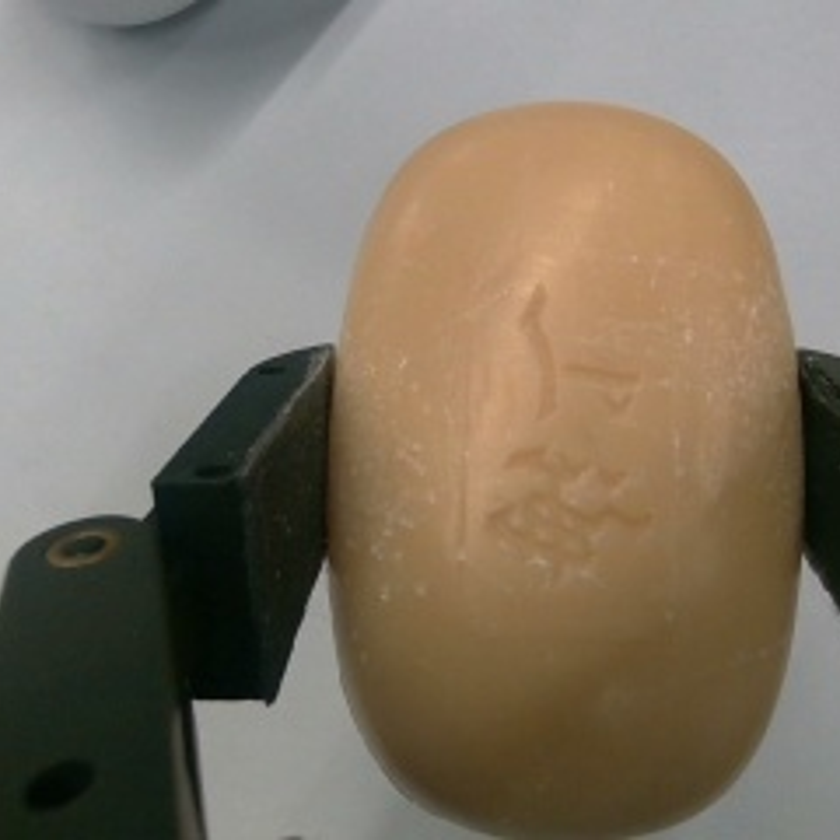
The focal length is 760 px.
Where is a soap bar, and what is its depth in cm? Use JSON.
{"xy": [565, 404], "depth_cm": 8.3}
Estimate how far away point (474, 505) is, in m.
0.082
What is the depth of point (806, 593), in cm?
17.8
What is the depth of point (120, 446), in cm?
19.2
